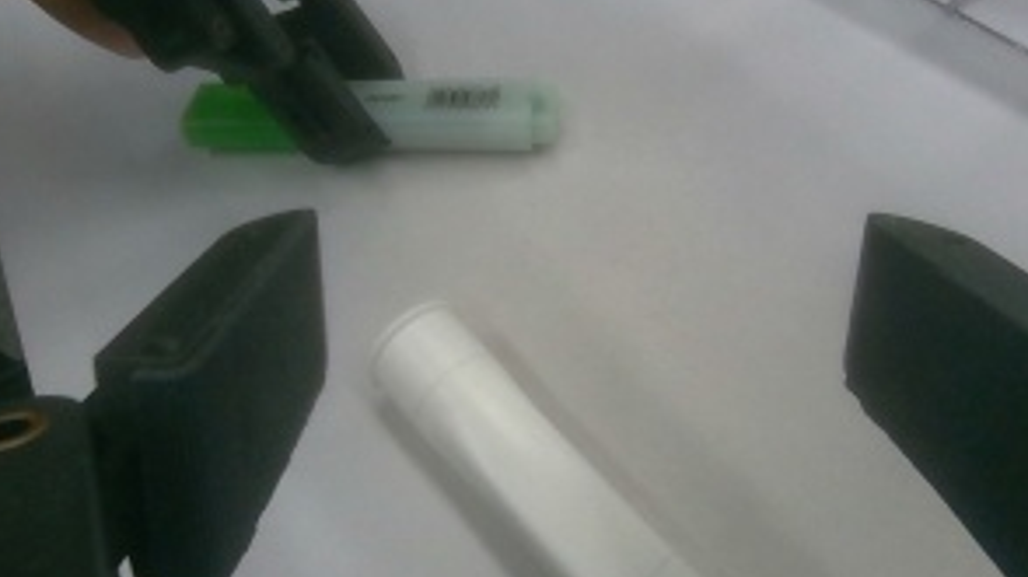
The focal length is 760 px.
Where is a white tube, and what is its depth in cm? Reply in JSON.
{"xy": [508, 456], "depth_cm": 15.7}
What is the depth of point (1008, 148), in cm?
22.2
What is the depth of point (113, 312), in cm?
21.8
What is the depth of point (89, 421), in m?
0.063
